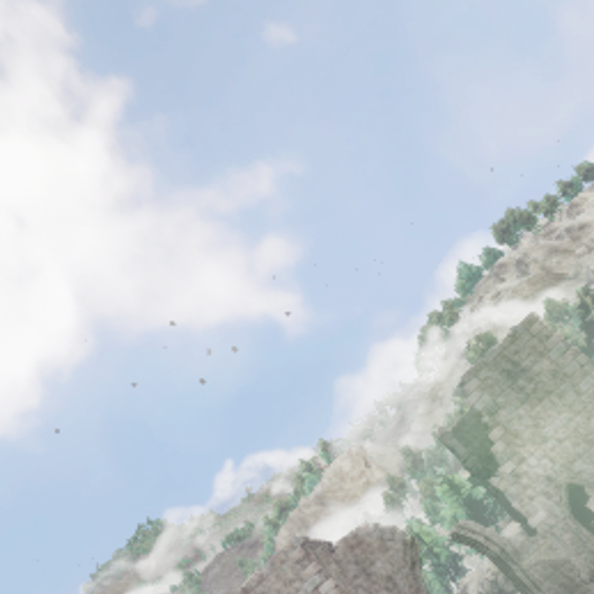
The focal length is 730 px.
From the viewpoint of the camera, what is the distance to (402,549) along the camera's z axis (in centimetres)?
2748

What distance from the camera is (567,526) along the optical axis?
86.4 ft

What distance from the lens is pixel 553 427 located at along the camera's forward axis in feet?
91.3

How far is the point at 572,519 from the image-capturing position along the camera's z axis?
26486mm
